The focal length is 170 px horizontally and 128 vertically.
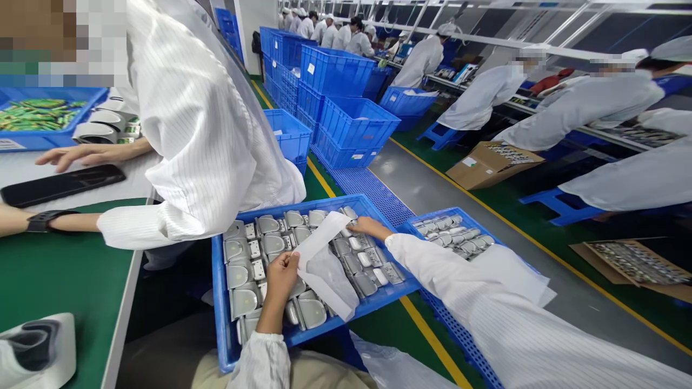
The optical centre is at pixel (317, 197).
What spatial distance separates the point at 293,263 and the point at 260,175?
0.991 ft

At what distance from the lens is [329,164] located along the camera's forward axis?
1.58 metres

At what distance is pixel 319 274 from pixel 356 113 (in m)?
1.73

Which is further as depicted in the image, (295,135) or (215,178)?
(295,135)

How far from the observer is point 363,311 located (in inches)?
15.22

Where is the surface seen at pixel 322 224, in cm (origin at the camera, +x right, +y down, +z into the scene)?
(1.6, 10.5, 49.8)

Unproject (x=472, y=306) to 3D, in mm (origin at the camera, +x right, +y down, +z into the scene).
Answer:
(231, 216, 253)

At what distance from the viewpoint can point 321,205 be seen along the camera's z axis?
0.63m

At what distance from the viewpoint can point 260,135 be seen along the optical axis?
30.2 cm

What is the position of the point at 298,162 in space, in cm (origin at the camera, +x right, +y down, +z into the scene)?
(-12.8, -31.4, 116.8)

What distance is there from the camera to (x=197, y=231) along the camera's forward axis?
25.0cm

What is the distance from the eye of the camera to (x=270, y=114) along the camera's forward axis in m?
1.17

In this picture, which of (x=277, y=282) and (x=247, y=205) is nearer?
(x=277, y=282)

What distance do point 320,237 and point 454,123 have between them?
9.275 feet

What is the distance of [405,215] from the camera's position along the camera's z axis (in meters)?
1.24

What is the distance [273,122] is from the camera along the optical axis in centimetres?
122.5

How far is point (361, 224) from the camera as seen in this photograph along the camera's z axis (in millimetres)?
578

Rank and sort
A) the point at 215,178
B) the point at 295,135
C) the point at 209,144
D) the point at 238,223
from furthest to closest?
the point at 295,135, the point at 238,223, the point at 215,178, the point at 209,144

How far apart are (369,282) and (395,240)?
0.667 feet

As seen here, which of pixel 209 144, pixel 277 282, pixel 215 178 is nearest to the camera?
pixel 209 144

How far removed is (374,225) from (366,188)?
0.96 meters

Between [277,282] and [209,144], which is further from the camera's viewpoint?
[277,282]

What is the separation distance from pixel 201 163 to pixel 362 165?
1.58m
